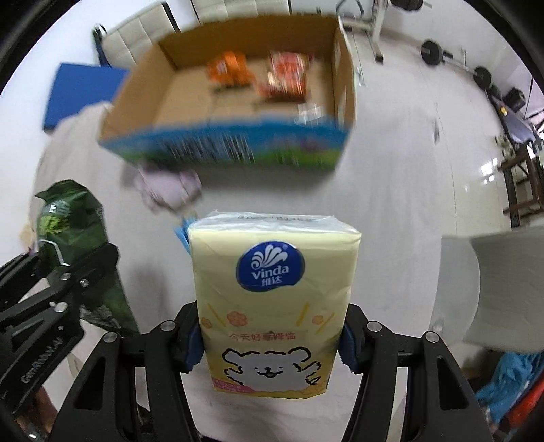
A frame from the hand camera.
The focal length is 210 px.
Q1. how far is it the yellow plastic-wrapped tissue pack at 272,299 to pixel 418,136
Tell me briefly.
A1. roughly 13.4 in

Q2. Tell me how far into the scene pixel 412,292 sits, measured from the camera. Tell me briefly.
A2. That's 8.5 in.

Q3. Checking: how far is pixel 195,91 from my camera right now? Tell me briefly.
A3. I'd estimate 12.1 in.

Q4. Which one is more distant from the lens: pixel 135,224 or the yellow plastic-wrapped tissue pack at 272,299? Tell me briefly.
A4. Pixel 135,224.

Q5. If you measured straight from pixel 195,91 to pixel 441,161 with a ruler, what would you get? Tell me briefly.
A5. About 17.3 in apart.

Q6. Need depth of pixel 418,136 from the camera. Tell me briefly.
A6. Looks like 10.0 in.

